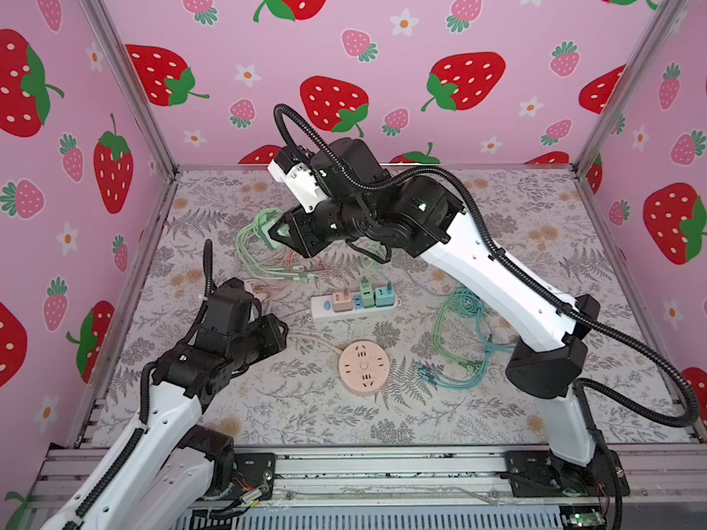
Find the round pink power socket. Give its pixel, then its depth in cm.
(363, 366), 85.6 cm
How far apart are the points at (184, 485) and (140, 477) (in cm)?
15.1
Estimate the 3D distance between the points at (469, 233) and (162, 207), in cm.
99.4
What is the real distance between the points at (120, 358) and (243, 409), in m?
0.289
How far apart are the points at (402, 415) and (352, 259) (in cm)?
36.4
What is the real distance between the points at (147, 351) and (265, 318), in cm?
35.4
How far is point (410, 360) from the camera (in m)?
0.894
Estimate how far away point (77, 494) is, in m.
0.439
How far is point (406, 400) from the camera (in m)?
0.843
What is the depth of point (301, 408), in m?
0.833
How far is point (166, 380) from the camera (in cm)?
54.4
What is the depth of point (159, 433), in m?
0.494
